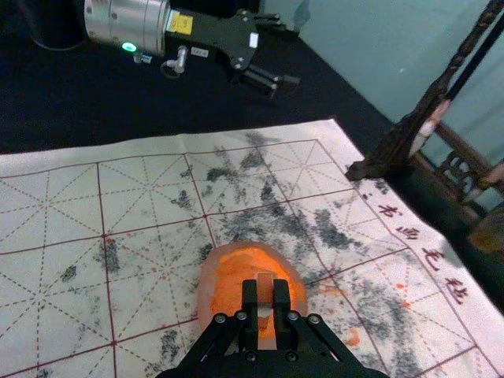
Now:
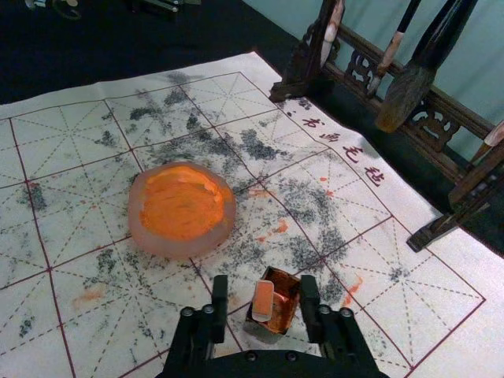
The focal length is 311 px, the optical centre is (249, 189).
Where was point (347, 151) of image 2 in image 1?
[427, 255]
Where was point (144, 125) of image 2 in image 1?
[219, 189]
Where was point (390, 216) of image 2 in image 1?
[474, 345]
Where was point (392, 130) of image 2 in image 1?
[490, 250]
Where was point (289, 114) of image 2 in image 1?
[365, 197]
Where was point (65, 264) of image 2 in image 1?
[130, 341]
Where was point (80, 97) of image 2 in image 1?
[162, 148]
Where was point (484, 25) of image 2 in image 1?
out of view
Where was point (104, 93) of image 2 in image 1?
[185, 146]
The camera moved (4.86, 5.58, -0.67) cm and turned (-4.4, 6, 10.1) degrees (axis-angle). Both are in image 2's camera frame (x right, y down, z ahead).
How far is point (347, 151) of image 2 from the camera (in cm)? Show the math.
Same point in image 1: (427, 255)
Lens distortion: small
With the camera's turn undone = (427, 255) rotated by (4.4, -6, -10.1) degrees = (391, 200)
Disparity in y = 200 − 151 = 49 px
Pixels from centre = 200 − 189 = 11 px
Depth = (focal length × move down − pixels from centre × move ahead) / disparity = (311 × 5.58 − 11 × (-0.67)) / 49 = (1735.38 − (-7.37)) / 49 = 1742.75 / 49 = 35.6 cm
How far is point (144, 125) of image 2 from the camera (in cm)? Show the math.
Same point in image 1: (219, 189)
Lens distortion: small
With the camera's turn undone = (219, 189) rotated by (4.4, -6, -10.1) degrees = (184, 173)
Disparity in y = 173 − 125 = 48 px
Pixels from centre = 173 − 189 = -16 px
Depth = (focal length × move down − pixels from centre × move ahead) / disparity = (311 × 5.58 − (-16) × (-0.67)) / 48 = (1735.38 − 10.72) / 48 = 1724.66 / 48 = 35.9 cm
